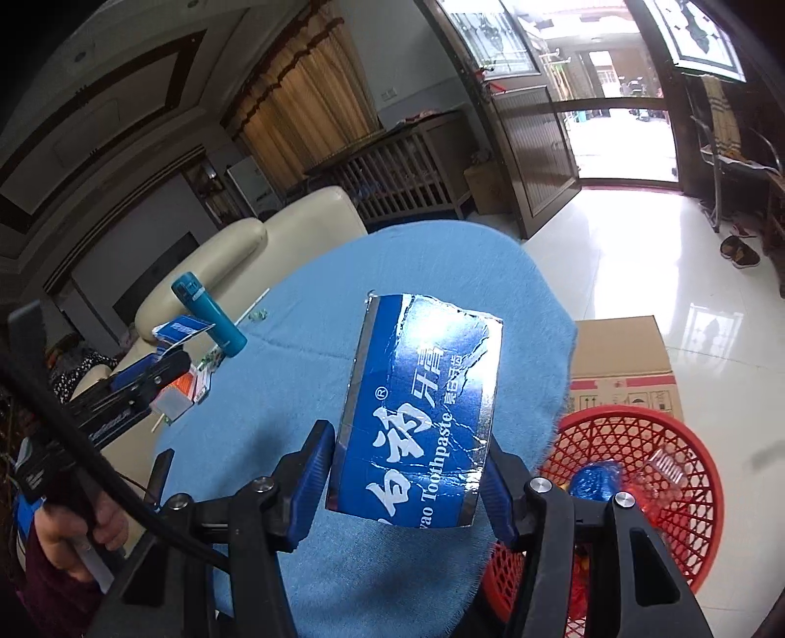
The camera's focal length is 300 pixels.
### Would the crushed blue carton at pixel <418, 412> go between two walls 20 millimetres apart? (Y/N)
N.

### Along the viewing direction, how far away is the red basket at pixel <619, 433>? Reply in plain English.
The camera is 248 millimetres from the red basket at pixel <619, 433>.

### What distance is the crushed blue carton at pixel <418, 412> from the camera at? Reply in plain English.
Close to 95 millimetres.

